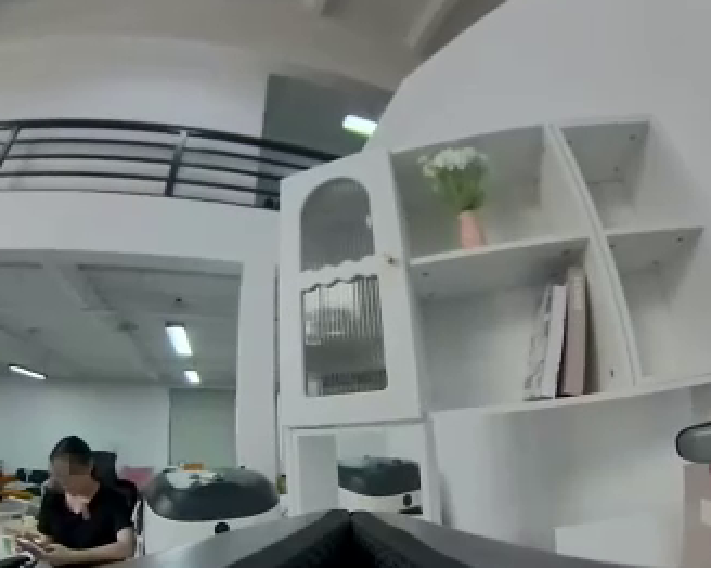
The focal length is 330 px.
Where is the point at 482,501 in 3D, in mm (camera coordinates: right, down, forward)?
(573, 931, 1178)

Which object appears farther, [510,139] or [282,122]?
[282,122]

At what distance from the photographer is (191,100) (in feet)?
9.124

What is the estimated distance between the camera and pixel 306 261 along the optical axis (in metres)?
0.767

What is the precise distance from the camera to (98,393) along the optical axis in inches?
179.93

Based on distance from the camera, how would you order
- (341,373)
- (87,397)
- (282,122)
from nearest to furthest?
(341,373) → (282,122) → (87,397)

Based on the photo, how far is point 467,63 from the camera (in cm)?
173.4

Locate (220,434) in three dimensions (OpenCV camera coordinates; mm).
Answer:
(-2436, 2624, 5120)

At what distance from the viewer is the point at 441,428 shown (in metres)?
1.556

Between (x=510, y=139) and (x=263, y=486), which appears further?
(x=263, y=486)

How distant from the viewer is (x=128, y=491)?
1.146m

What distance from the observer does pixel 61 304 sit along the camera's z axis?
2.559m

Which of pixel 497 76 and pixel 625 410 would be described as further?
pixel 497 76

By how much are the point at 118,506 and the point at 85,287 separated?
2.175 metres

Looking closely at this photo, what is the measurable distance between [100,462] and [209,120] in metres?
2.863

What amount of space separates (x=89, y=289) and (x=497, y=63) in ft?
11.370

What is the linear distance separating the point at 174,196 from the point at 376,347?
94.62 inches

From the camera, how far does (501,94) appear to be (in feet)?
4.495

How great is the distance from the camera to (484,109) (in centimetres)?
144.6

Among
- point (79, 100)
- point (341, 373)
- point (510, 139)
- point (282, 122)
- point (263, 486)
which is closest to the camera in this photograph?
point (341, 373)

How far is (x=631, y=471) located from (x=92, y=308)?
12.700 feet

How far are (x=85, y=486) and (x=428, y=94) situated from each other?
9.502 ft

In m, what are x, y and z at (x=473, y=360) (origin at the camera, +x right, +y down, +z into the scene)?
(0.306, 0.191, 0.800)
